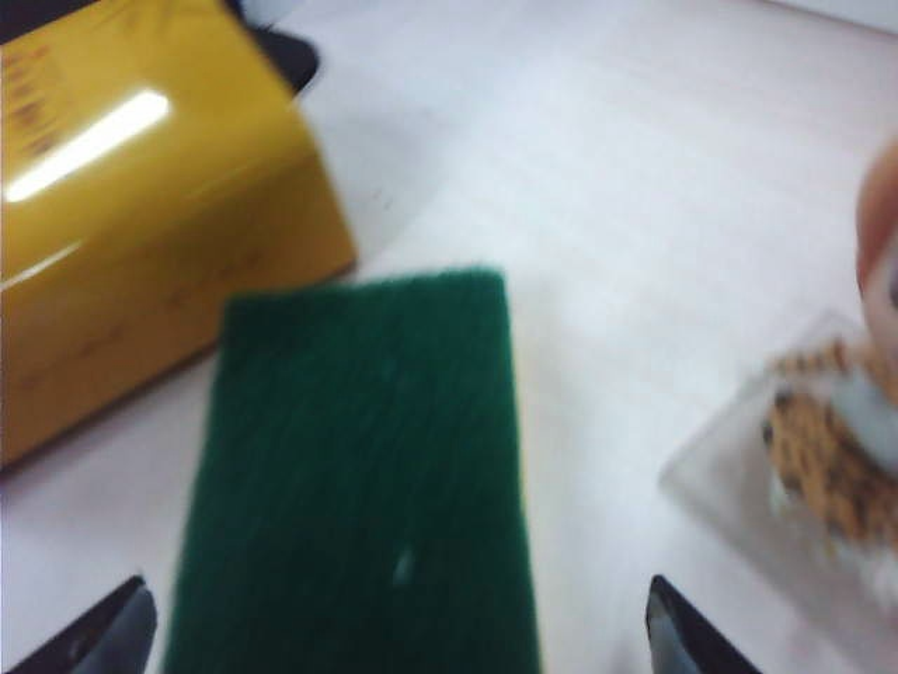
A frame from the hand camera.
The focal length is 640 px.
In the pointing direction, the distance still to close between the jaws and the sponge at <357, 534> is 0.020 m.
Horizontally, the sponge at <357, 534> is offset from the gripper to the left.
